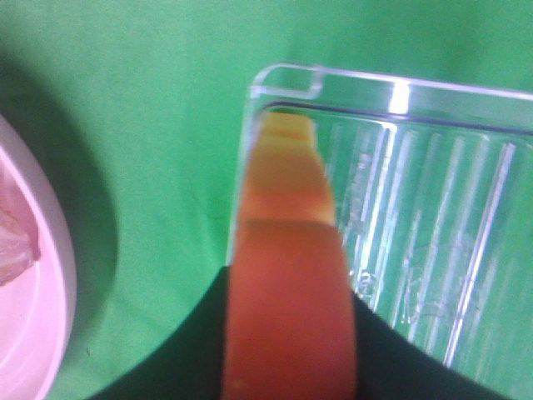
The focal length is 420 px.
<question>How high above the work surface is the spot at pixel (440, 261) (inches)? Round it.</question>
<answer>0</answer>
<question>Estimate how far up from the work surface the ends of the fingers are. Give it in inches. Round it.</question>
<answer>3</answer>
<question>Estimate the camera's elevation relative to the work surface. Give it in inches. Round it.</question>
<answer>7</answer>
